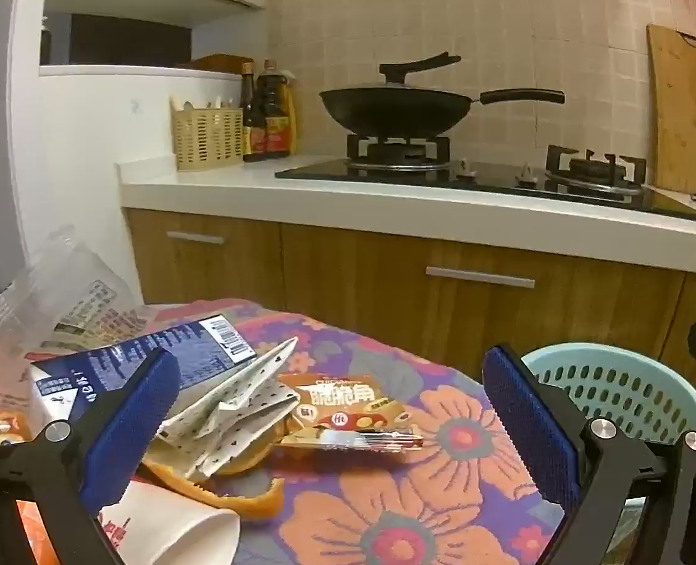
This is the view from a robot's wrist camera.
How far from the camera would you say the point at (131, 165) is? [cm] A rough figure will do.
69 cm
Need the closer of the point at (595, 85) and the point at (355, 411) to the camera.
the point at (355, 411)
What's the as-the-crow-flies distance from the point at (509, 538) to the point at (635, 231)? [cm] A rough figure will do.
38 cm
What depth would a depth sensor at the camera report for the point at (96, 416)? [cm] A rough figure will do.
7 cm
What's the length of the vector from the point at (142, 175) to the point at (595, 85)? [cm] A rough figure will do.
114 cm
Let me know the depth of the point at (142, 175). [cm] A rough figure will do.
71 cm
From where this photo was taken, how far away is the point at (509, 538)? [cm] A rough figure will do.
16 cm
